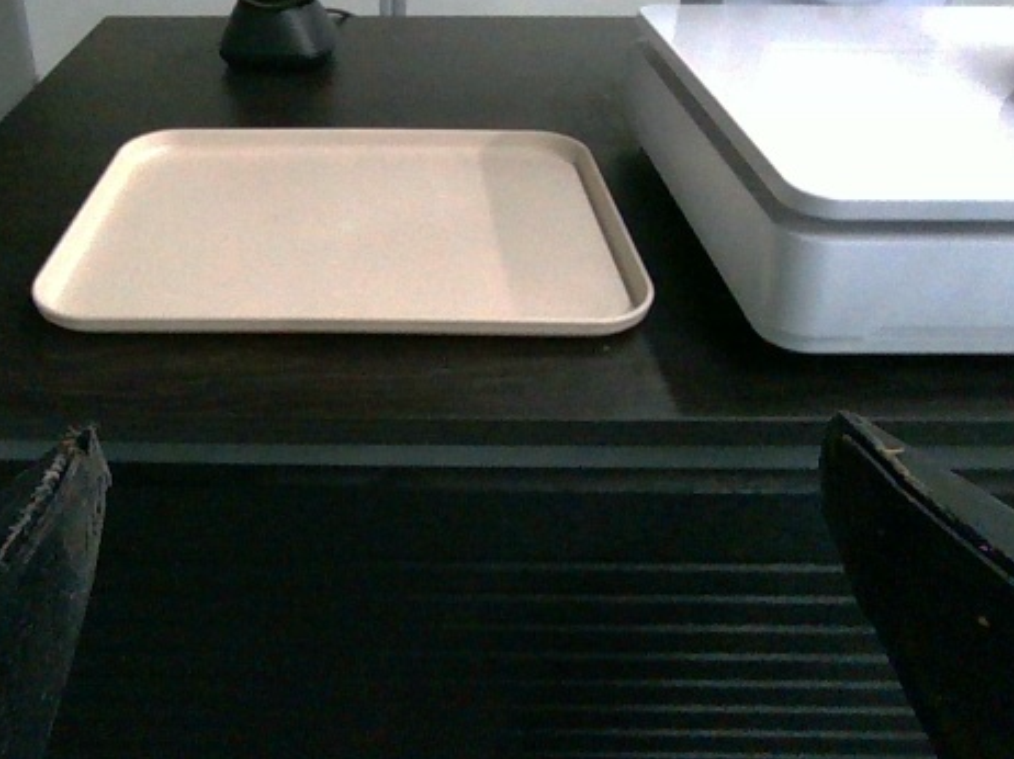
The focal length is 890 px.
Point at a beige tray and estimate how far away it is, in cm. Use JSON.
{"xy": [220, 229], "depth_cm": 50.2}
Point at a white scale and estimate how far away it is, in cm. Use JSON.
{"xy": [791, 185], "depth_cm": 35.2}
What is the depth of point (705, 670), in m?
0.43
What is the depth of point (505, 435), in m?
0.37
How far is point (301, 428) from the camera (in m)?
0.37
